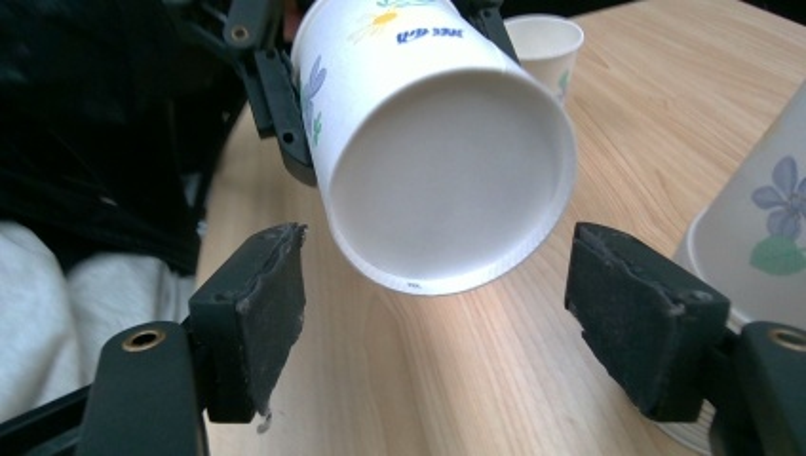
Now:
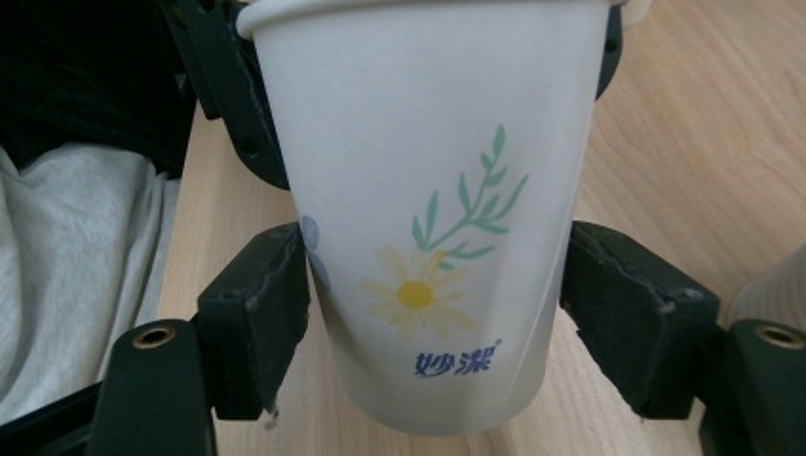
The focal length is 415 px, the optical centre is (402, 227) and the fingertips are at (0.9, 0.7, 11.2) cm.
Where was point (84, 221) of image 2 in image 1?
[123, 317]
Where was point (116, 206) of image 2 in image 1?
[146, 303]
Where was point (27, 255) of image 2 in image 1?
[79, 348]
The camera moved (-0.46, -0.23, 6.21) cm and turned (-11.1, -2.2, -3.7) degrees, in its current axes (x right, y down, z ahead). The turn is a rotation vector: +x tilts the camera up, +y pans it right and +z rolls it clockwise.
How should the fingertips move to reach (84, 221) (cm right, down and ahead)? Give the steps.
Match in image 1: (123, 317)
Lens distortion: small
Without the rotation = (123, 317) rotated by (11.1, 2.2, 3.7) degrees = (148, 217)
Disparity in x = 148 - 84 = 64 px
Pixels from centre = 148 - 402 = -254 px
Depth = (focal length · move right - pixels from centre · move ahead) / disparity = (415 · (-0.46) - (-254) · 6.21) / 64 = (-190.9 - (-1577.34)) / 64 = 1386.44 / 64 = 21.7 cm
Right of the camera ≈ -16.8 cm
Down from the camera ≈ -0.3 cm
Offset = (right, down, depth) - fingertips = (-16.8, -0.3, 21.7) - (0.9, 0.7, 11.2) = (-17.7, -1.0, 10.5) cm
Between the fingers? no
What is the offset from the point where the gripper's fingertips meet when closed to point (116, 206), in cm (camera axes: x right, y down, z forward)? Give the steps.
Match in image 1: (146, 303)
Lens distortion: small
Without the rotation = (146, 303) rotated by (11.1, 2.2, 3.7) degrees = (169, 206)
Disparity in x = 169 - 116 = 53 px
Pixels from centre = 169 - 402 = -233 px
Depth = (focal length · move right - pixels from centre · move ahead) / disparity = (415 · (-0.46) - (-233) · 6.21) / 53 = (-190.9 - (-1446.93)) / 53 = 1256.03 / 53 = 23.7 cm
Right of the camera = (x - centre x) · depth / focal length = (116 - 402) · 23.7 / 415 = -16.3 cm
Down from the camera = (y - centre y) · depth / focal length = (206 - 227) · 23.7 / 415 = -1.2 cm
Offset = (right, down, depth) - fingertips = (-16.3, -1.2, 23.7) - (0.9, 0.7, 11.2) = (-17.2, -1.9, 12.5) cm
Between the fingers? no
